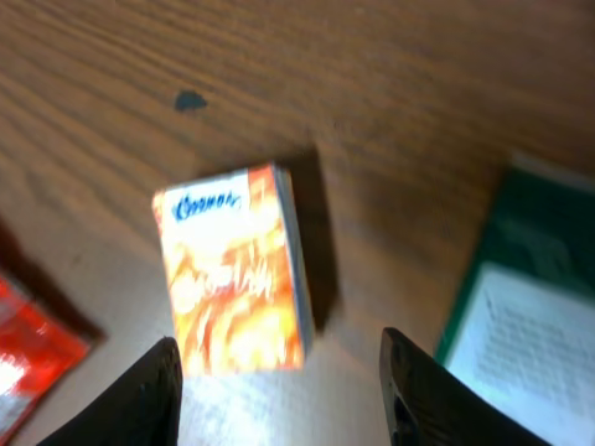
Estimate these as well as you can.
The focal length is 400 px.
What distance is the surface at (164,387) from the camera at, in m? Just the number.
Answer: 0.074
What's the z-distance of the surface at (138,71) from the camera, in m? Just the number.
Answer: 0.188
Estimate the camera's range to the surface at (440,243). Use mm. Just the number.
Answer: 162
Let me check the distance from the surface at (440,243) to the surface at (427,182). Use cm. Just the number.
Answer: 2.5
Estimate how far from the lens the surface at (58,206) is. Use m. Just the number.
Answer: 0.197
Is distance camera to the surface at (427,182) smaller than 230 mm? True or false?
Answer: true
